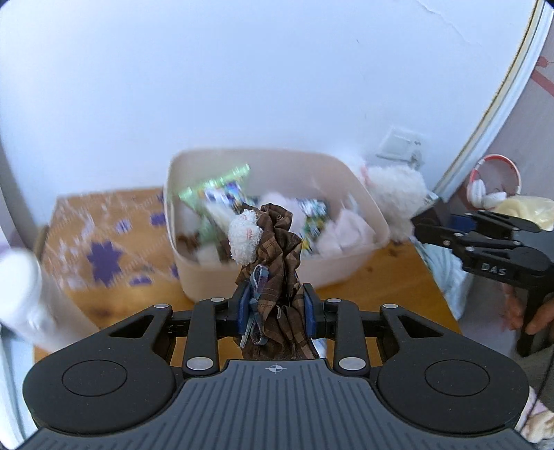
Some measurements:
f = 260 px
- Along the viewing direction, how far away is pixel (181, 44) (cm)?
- Estimated at 25.9 centimetres.
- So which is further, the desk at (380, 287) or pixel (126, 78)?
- That's the desk at (380, 287).
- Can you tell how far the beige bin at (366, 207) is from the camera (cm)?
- It's roughly 38.5 centimetres from the lens.
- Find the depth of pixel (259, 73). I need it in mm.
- It's about 308 millimetres away.
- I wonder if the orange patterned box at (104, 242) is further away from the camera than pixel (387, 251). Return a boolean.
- false
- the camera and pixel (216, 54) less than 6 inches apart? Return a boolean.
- false
